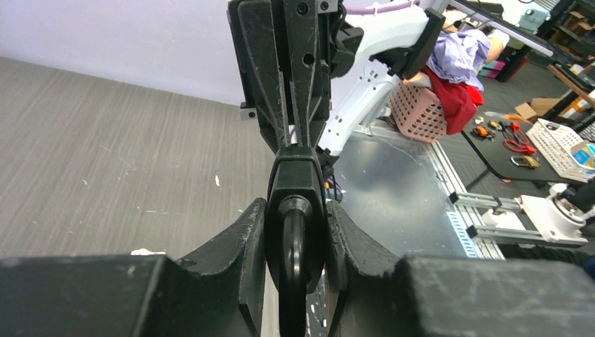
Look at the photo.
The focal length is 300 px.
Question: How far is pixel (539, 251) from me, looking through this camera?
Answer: ~38.2 in

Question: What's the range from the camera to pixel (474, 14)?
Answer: ~34.1 in

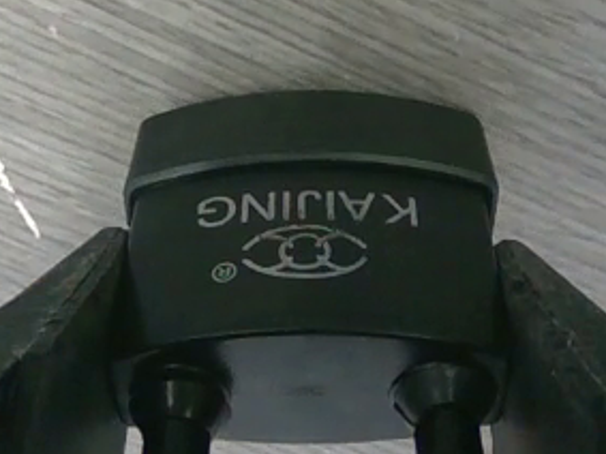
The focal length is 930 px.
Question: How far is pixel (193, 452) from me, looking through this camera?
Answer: ~4.6 in

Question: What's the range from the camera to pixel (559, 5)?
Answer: ~5.5 in

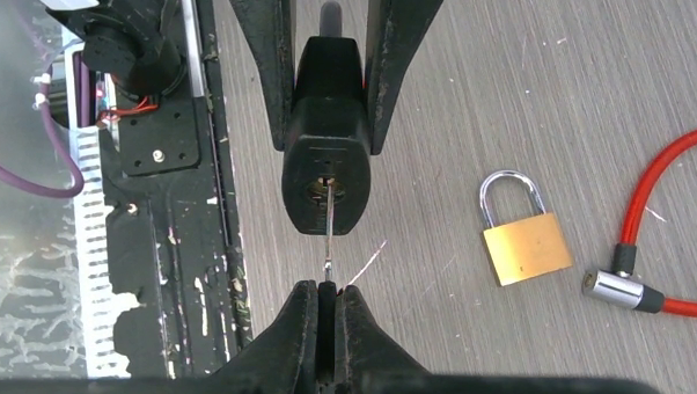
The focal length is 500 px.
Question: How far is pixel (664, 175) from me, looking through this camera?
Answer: ~18.6 in

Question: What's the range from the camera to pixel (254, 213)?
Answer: ~17.6 in

